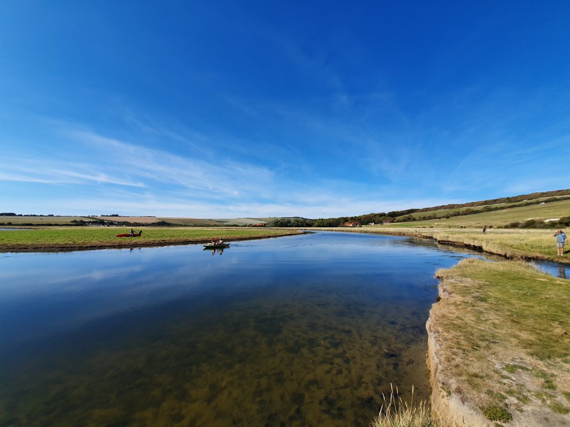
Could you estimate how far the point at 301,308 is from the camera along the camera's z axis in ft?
41.6

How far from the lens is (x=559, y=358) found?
5867 mm

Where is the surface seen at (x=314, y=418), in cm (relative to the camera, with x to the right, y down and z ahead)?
(68, 480, 556)

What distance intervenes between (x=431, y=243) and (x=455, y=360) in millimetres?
50331

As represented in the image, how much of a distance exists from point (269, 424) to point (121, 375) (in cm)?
489

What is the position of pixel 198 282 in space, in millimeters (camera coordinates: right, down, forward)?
(-6614, 5296, 18203)

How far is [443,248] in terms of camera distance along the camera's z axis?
130ft

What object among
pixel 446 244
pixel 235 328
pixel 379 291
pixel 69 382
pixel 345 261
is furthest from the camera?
pixel 446 244

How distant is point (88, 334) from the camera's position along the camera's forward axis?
10039 millimetres

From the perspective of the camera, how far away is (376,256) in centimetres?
3197

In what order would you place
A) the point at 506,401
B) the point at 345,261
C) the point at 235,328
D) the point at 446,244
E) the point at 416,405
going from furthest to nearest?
the point at 446,244 → the point at 345,261 → the point at 235,328 → the point at 416,405 → the point at 506,401

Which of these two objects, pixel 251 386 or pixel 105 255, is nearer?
pixel 251 386

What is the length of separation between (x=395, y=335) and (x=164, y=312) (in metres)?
11.0

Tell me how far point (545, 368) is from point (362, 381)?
4.17m

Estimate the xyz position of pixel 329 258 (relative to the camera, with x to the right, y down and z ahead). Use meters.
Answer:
(5.59, 5.73, 30.11)

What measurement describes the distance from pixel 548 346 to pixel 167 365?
11.1 metres

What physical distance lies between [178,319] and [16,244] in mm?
49620

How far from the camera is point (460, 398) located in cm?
480

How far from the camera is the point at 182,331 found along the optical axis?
1014 cm

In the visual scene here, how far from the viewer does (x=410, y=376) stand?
22.5ft

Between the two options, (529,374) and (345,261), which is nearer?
(529,374)

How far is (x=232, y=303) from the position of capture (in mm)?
13508

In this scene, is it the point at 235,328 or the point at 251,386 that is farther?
the point at 235,328
